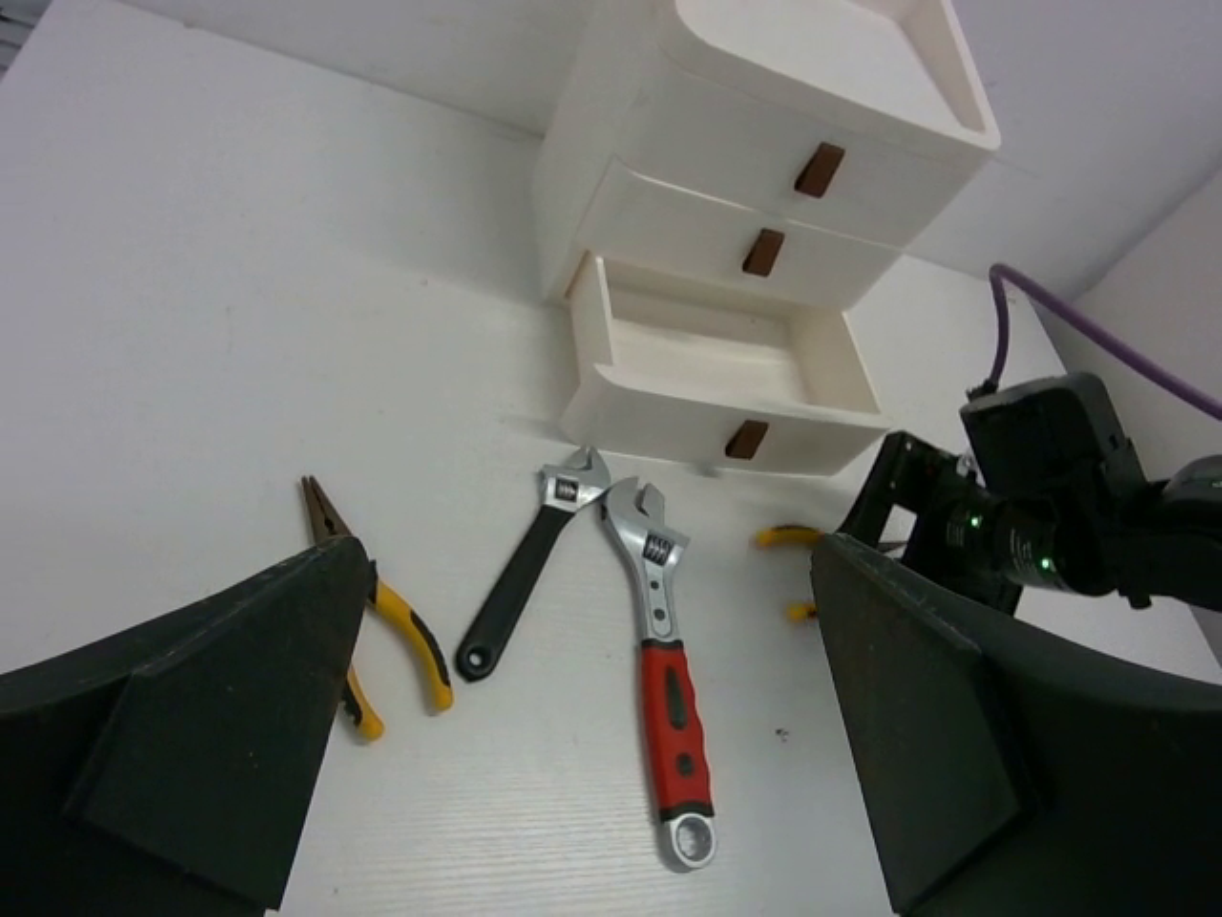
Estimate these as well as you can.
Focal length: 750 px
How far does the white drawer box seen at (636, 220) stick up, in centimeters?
13.2
